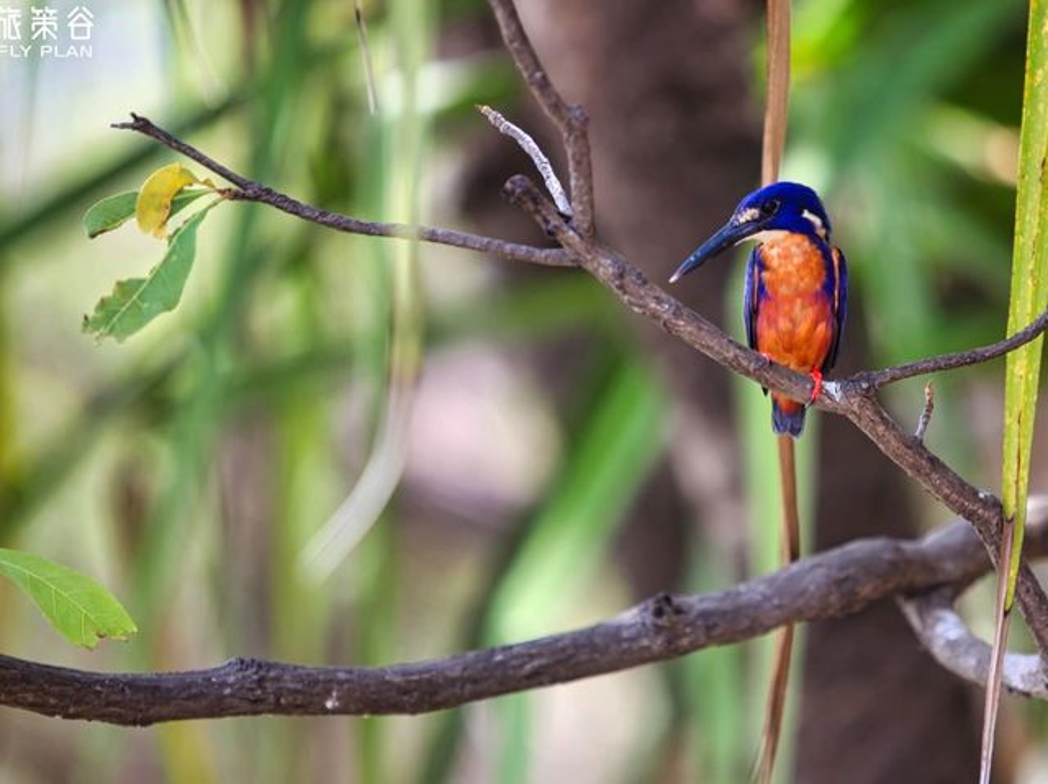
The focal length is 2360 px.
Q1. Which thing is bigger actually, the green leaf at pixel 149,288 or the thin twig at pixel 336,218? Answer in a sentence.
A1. If the green leaf at pixel 149,288 and the thin twig at pixel 336,218 were placed side by side, the bigger would be the thin twig.

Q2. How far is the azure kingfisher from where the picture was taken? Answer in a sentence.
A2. From the viewpoint of this photo, the azure kingfisher is 48.7 in away.

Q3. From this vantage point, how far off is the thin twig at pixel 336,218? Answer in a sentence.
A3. The estimated depth of the thin twig at pixel 336,218 from the camera is 41.3 in.

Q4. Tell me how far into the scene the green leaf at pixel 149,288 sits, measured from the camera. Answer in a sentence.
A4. The camera is separated from the green leaf at pixel 149,288 by 41.8 in.

